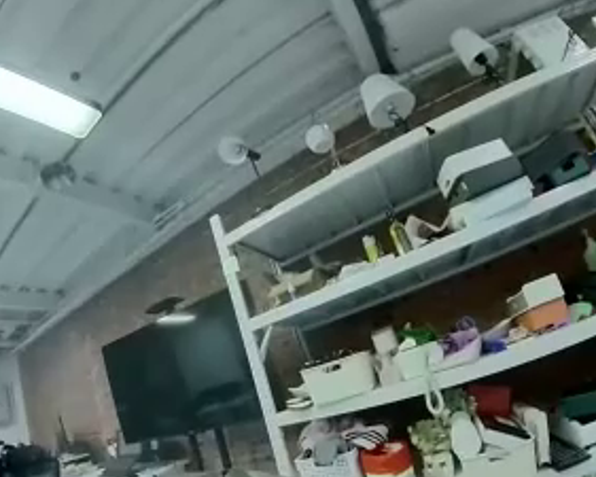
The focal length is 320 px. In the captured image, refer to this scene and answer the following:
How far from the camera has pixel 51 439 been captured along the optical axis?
2.660m

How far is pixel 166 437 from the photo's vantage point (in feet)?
4.824

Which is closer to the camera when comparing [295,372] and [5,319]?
[295,372]

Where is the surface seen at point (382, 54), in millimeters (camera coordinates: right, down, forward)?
(526, -1104, 1901)

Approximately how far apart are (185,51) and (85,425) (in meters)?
3.389

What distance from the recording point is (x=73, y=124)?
125.4 cm

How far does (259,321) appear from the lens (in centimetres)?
128.1

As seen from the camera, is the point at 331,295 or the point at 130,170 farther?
the point at 130,170

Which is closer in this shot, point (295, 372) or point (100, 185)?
point (295, 372)

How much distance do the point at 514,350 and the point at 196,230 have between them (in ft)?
6.964

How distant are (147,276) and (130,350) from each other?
0.936m

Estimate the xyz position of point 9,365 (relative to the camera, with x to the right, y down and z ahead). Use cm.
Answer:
(-419.5, 169.8, 326.1)

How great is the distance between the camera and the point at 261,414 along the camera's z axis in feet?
4.420

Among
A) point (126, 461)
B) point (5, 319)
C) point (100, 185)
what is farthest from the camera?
point (5, 319)

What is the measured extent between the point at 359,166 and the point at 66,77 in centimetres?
149.9

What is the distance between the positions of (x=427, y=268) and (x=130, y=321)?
2.353 meters

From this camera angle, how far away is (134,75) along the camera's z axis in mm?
1566

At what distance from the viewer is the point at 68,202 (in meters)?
1.883

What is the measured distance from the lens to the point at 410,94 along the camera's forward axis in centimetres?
133.5

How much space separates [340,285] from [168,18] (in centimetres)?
147.4

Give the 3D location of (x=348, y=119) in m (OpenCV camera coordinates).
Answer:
(0.325, -0.740, 2.056)

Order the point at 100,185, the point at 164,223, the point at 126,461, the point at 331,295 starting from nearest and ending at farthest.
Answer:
the point at 331,295
the point at 126,461
the point at 100,185
the point at 164,223

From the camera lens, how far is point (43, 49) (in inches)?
46.78
